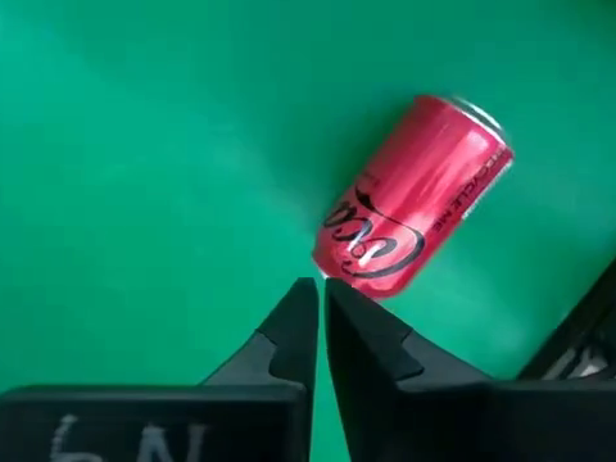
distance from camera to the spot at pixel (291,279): 305 mm.
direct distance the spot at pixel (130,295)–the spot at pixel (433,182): 237 mm.
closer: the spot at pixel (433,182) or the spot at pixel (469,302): The spot at pixel (433,182).
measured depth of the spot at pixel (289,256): 300 mm.
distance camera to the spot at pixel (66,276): 314 mm.
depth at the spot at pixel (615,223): 282 mm.
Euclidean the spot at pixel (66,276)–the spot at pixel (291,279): 177 mm.
